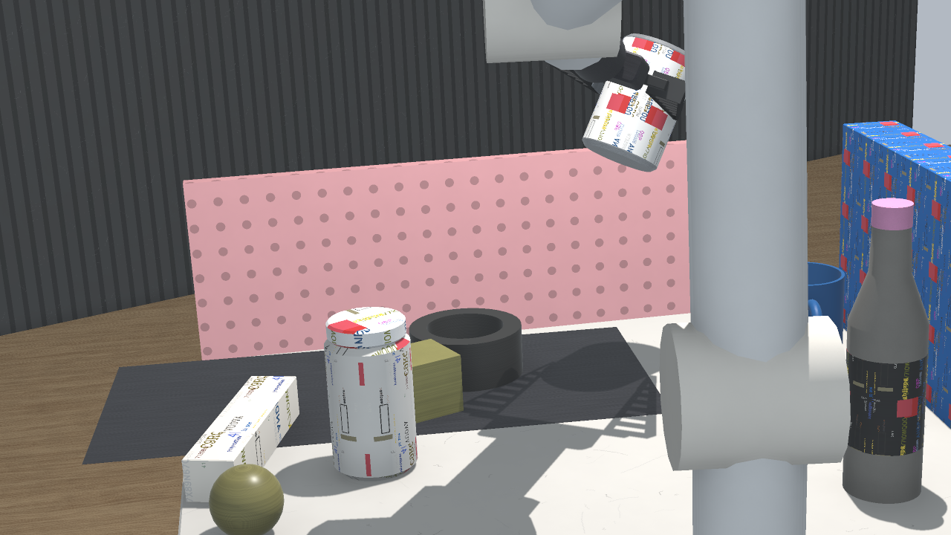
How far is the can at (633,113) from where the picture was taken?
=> 1.26 m
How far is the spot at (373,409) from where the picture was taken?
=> 1.13 m
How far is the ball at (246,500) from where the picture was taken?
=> 1.04 m
